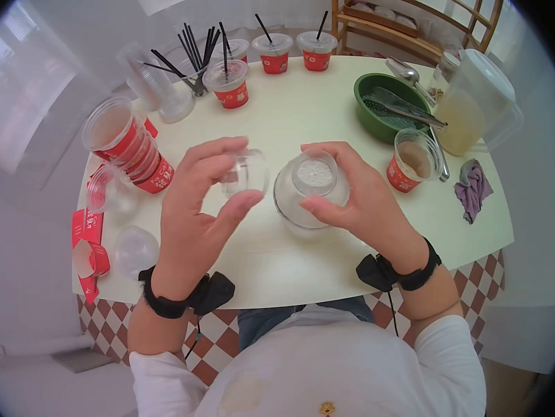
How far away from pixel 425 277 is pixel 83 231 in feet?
2.390

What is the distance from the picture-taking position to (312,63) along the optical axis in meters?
0.438

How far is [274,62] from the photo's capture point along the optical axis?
42.8cm

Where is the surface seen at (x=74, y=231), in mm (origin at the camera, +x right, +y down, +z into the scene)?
(-575, 58, 398)

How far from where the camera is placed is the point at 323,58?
1.402 ft

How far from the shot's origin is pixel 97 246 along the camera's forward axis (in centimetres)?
34.5

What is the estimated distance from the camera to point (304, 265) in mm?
338

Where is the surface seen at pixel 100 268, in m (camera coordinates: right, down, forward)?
(-0.378, 0.125, 0.325)

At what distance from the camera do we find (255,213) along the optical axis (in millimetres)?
329

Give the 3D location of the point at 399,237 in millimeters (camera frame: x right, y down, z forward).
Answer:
(118, 26, 180)

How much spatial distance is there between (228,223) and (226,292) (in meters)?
0.106

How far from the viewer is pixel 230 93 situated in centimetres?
40.2

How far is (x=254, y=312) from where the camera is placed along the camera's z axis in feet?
1.524

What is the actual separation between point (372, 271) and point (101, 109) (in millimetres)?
463

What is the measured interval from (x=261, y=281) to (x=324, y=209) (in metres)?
0.199

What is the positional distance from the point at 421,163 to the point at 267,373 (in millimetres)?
419

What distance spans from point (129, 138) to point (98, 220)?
0.299m

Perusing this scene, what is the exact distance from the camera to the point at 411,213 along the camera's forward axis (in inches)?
13.43
